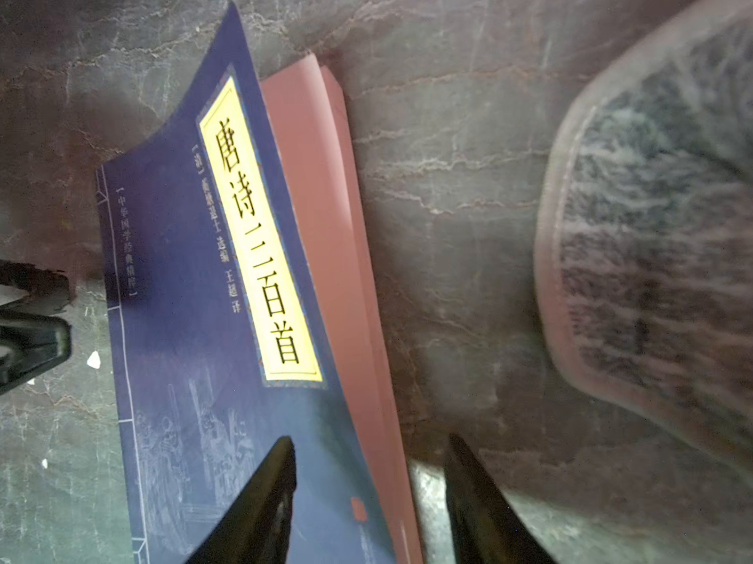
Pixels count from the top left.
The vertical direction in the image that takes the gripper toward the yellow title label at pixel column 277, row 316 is up.
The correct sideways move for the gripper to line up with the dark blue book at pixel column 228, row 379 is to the left.
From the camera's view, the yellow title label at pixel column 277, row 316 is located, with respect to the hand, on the left.
